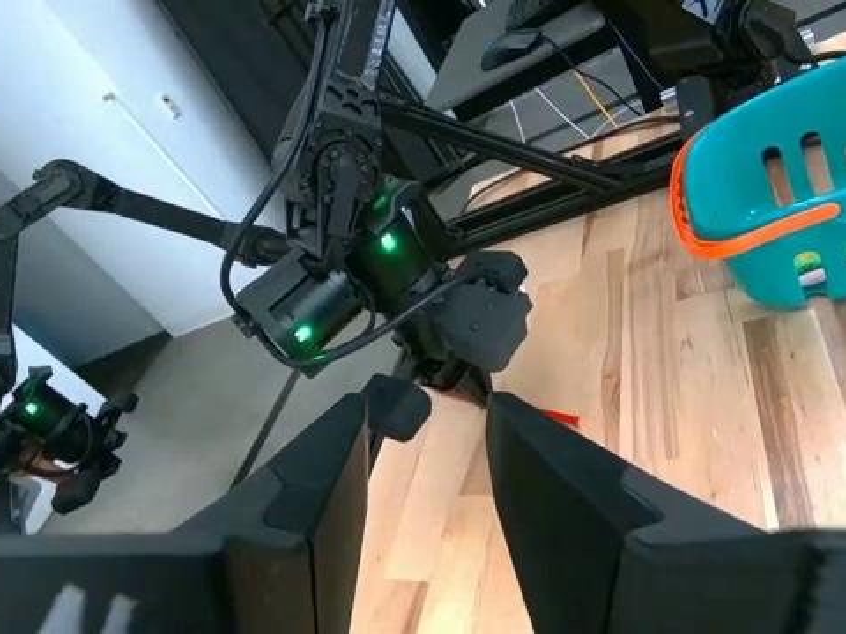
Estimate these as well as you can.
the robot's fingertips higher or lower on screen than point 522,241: lower
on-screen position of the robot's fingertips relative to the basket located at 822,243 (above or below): below
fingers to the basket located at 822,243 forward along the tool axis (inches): 10
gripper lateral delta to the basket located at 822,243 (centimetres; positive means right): 26
